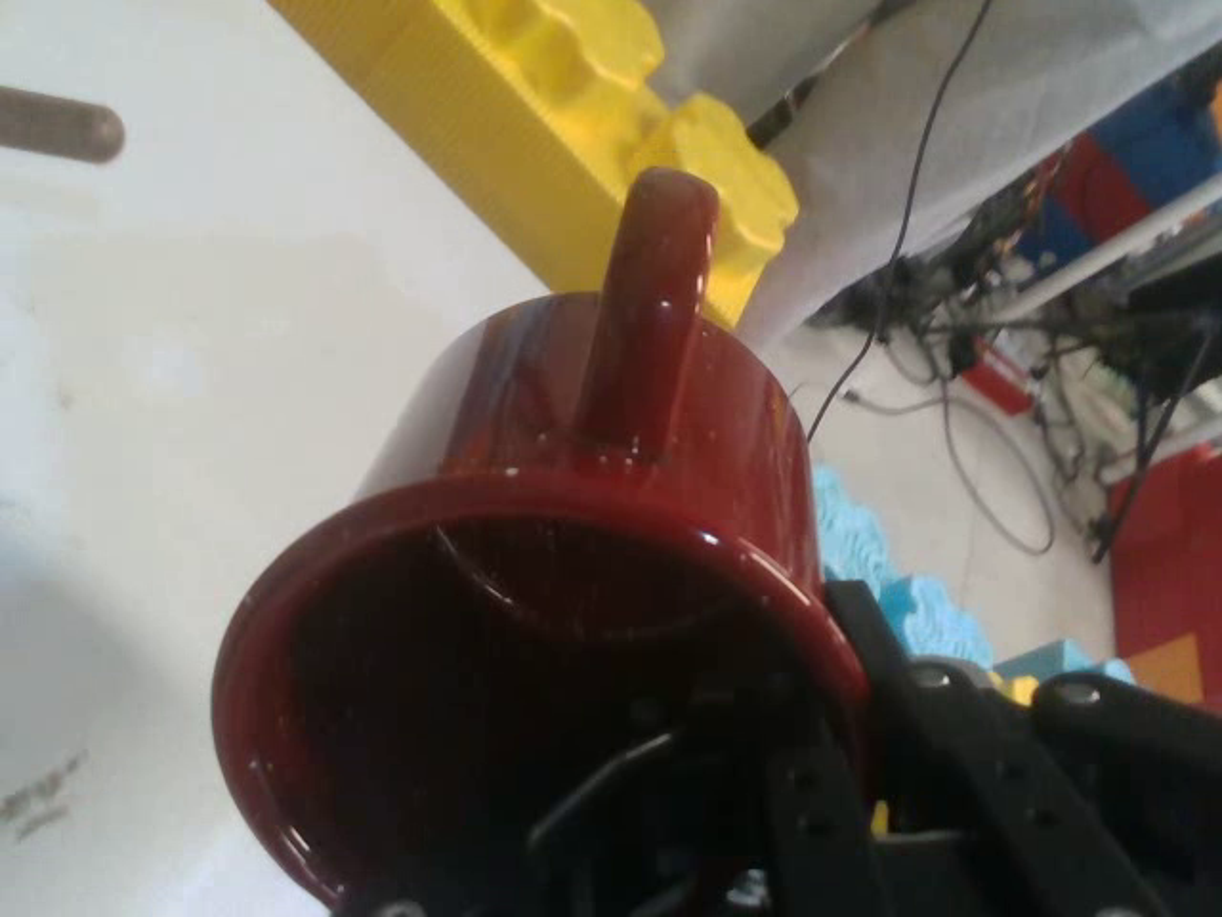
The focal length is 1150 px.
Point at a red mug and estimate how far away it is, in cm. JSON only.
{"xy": [545, 553], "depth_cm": 21.9}
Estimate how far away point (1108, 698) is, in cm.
13.6
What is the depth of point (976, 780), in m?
0.110
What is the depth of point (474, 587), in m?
0.218
